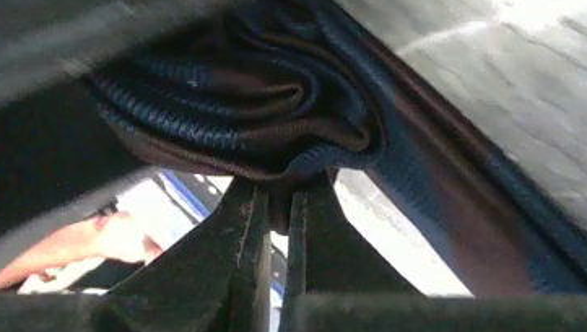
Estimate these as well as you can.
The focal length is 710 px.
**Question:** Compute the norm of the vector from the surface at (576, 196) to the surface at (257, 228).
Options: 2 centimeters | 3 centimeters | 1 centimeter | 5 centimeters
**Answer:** 5 centimeters

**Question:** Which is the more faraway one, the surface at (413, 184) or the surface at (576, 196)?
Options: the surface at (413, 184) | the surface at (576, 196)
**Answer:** the surface at (413, 184)

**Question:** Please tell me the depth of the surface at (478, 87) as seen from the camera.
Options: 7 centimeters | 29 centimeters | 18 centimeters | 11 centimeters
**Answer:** 11 centimeters

